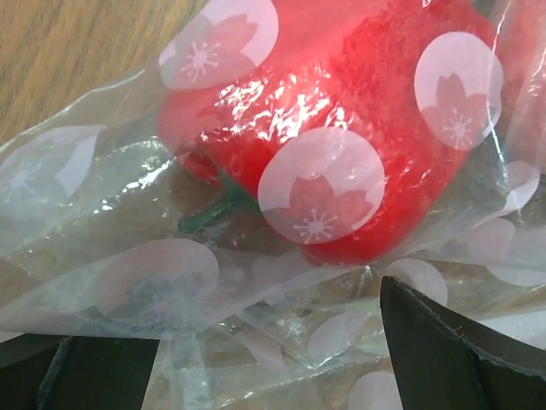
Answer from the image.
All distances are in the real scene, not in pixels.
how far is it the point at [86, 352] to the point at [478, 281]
~14.9 cm
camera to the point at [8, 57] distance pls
~13.0 cm
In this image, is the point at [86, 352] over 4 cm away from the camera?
yes
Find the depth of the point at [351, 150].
~9.8 cm
